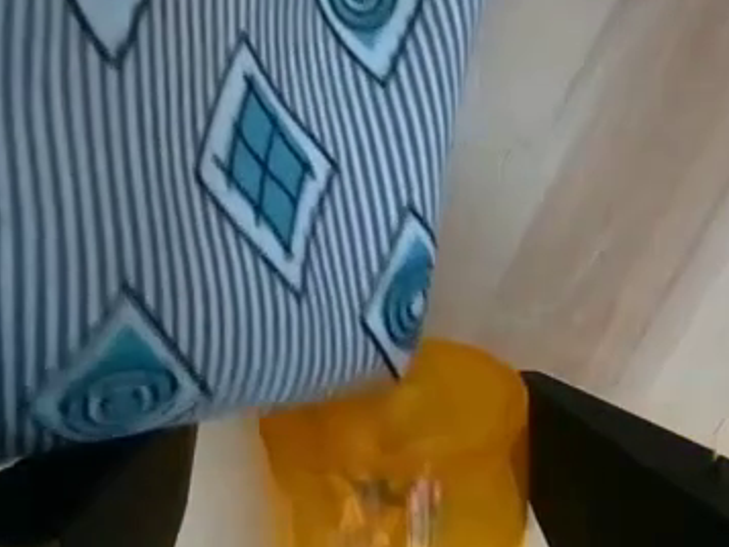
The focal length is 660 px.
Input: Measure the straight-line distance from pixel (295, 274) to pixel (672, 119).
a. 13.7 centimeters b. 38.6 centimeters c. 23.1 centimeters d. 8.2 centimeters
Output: d
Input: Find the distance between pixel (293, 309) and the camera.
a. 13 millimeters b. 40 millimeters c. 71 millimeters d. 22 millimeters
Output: c
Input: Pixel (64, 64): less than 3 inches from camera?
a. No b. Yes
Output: b
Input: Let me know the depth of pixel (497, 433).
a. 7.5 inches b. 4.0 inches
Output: b
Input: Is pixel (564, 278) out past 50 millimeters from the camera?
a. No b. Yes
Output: b
